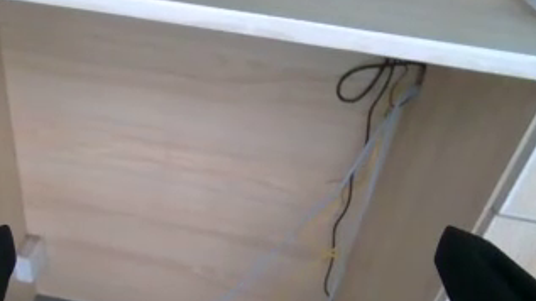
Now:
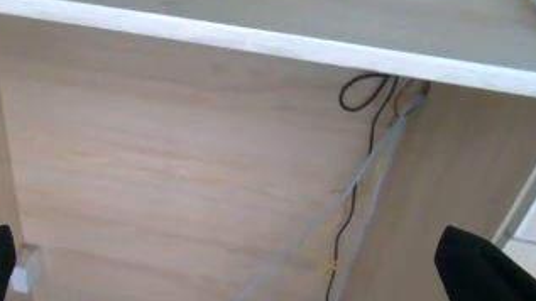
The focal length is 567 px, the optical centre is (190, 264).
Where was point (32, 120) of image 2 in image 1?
[38, 112]
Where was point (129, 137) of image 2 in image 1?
[132, 128]
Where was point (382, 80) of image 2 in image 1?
[379, 71]
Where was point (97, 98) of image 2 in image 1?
[101, 90]
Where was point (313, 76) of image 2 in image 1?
[312, 68]
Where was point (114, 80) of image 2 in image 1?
[117, 72]
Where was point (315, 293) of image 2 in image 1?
[313, 282]
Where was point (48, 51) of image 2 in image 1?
[53, 44]
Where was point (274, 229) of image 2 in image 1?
[273, 218]
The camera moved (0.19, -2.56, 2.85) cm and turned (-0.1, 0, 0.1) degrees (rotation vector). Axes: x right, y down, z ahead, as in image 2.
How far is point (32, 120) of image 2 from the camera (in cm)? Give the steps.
Match in image 1: (38, 112)
Lens distortion: small
With the camera's turn undone = (38, 112) rotated by (0.1, 0, -0.1) degrees = (38, 111)
Shift in y = 111 − 120 = -9 px, too small to triangulate
Depth ≈ 111.0 cm
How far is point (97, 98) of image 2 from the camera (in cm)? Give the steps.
Match in image 1: (101, 90)
Lens distortion: small
With the camera's turn undone = (101, 90) rotated by (0.1, 0, -0.1) degrees = (101, 89)
Shift in y = 89 − 98 = -9 px, too small to triangulate
Depth ≈ 105.4 cm
